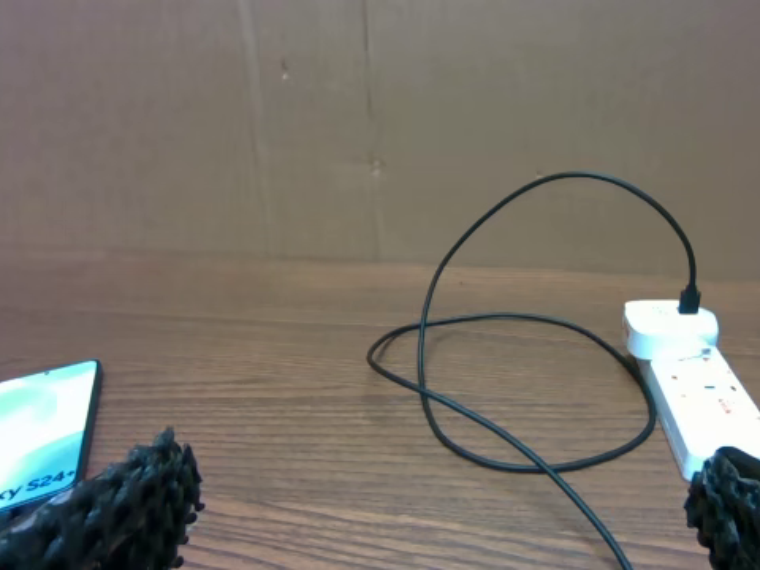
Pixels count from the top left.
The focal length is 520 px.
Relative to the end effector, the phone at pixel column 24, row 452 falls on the left.
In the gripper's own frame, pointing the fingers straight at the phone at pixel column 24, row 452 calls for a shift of 292 mm left and 174 mm down.
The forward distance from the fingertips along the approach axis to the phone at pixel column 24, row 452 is 190 mm.
